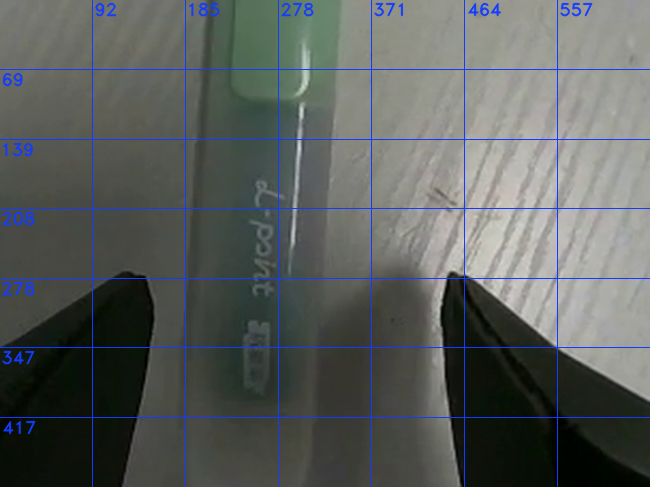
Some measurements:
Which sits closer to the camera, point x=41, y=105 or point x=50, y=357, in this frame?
point x=50, y=357
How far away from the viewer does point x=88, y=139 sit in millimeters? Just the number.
162
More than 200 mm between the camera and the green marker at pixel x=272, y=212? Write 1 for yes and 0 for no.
0
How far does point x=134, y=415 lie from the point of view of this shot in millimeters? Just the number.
140
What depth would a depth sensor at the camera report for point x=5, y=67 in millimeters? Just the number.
161
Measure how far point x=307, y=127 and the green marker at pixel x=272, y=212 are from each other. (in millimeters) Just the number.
17
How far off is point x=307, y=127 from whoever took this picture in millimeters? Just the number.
154
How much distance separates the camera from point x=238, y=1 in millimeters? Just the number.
151
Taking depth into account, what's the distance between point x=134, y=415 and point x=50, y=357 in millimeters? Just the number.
39
